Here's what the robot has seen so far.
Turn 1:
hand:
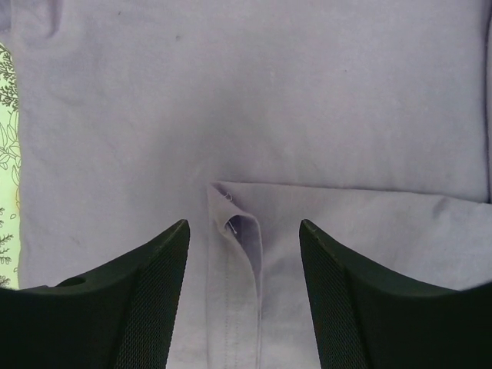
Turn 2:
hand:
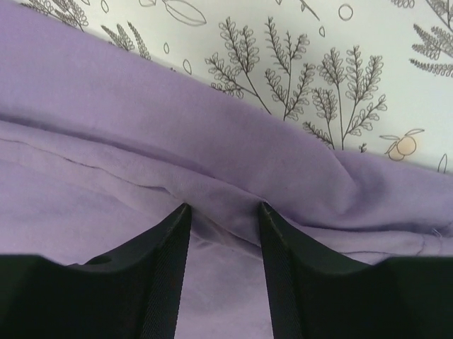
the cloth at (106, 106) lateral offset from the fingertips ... left: 6.1 cm
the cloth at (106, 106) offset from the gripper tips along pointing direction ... 3.6 cm
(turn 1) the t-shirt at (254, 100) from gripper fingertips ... 8.1 cm
